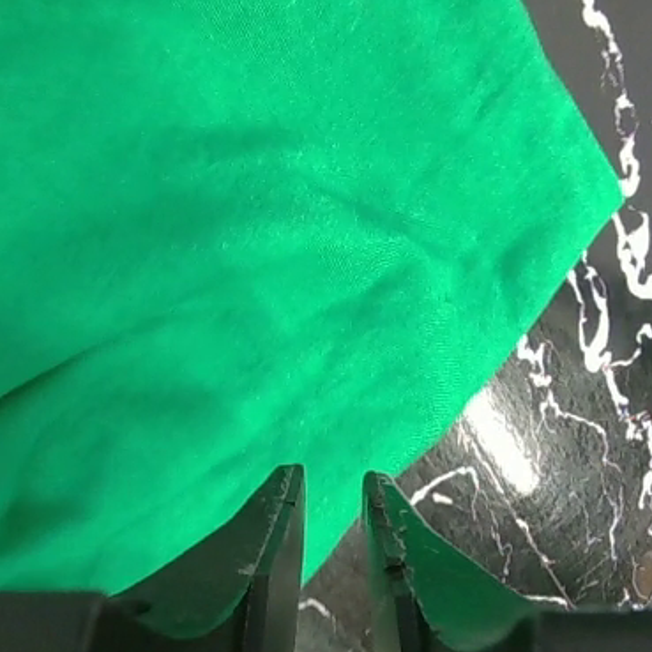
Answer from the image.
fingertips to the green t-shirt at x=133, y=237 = 0.066 m.
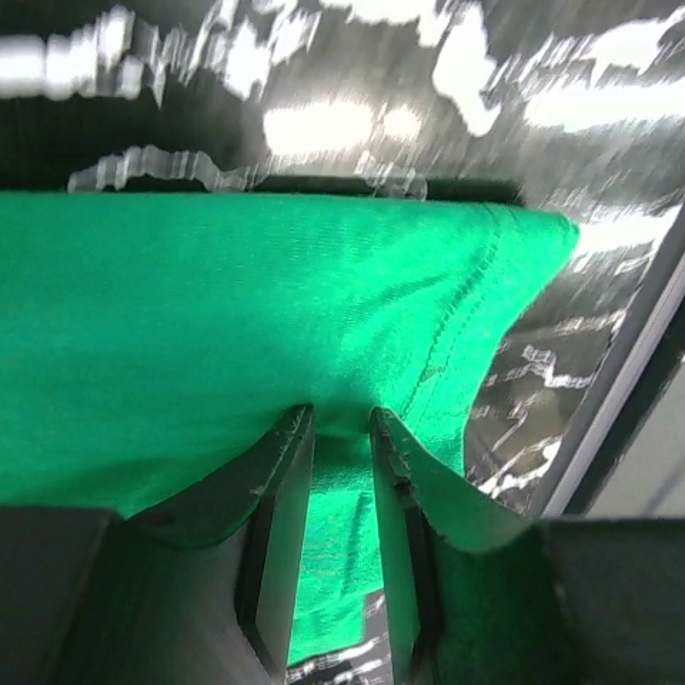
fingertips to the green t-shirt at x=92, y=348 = 0.064 m.
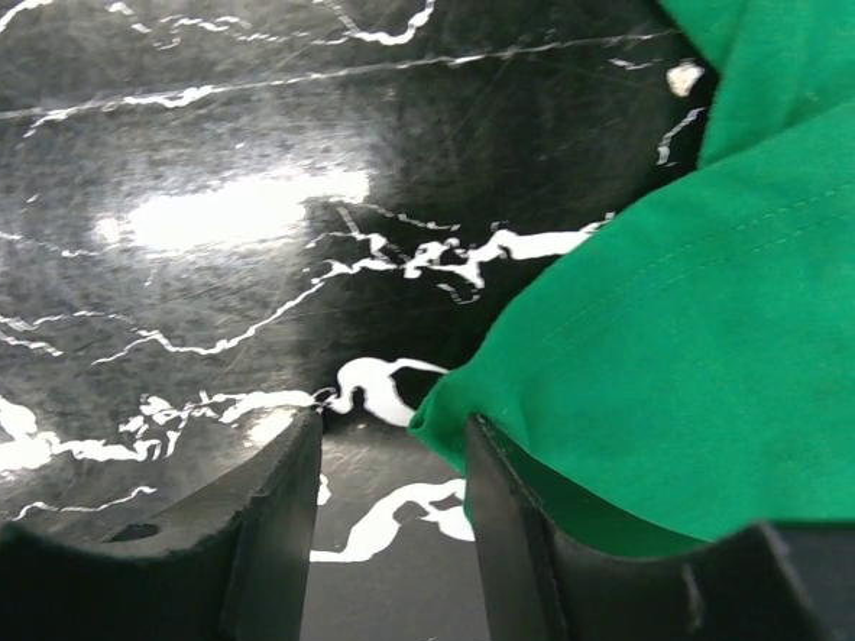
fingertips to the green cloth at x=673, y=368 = 0.073 m.
